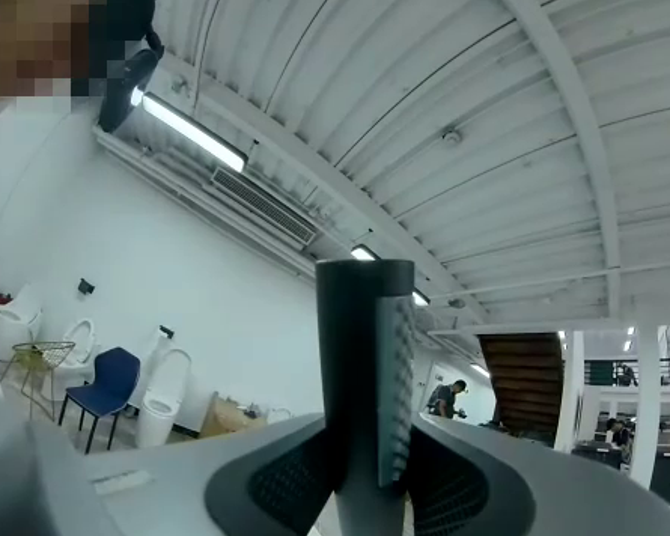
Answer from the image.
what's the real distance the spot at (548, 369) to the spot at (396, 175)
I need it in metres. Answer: 3.62 m.
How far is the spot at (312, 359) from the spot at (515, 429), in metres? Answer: 4.17 m.
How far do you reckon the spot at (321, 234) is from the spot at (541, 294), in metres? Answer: 2.83 m.
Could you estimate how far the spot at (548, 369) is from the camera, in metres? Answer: 2.34 m.
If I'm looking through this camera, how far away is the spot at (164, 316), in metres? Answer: 2.46 m.
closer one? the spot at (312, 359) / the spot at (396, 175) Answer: The spot at (396, 175).
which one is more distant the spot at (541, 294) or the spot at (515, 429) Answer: The spot at (515, 429).
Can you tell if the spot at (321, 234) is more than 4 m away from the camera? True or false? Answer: False.
